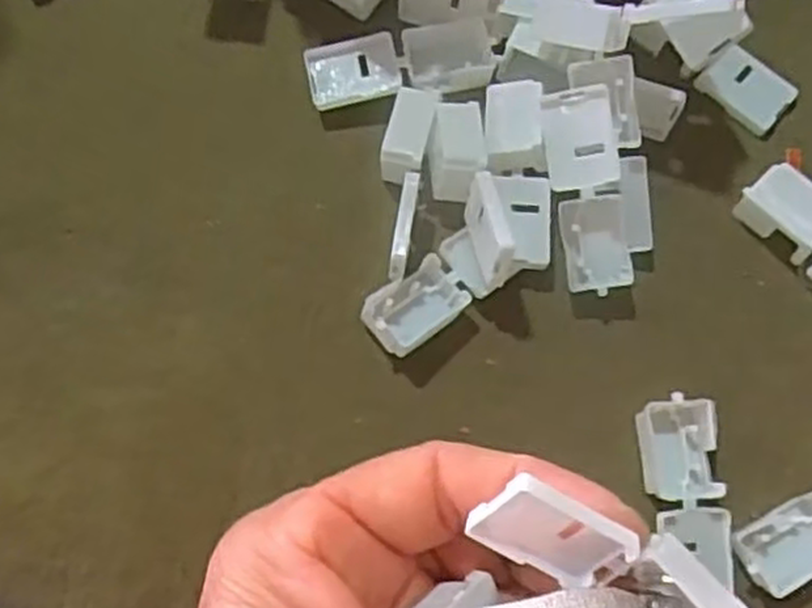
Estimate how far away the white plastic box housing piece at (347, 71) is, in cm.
26.2
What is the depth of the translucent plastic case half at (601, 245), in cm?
24.4
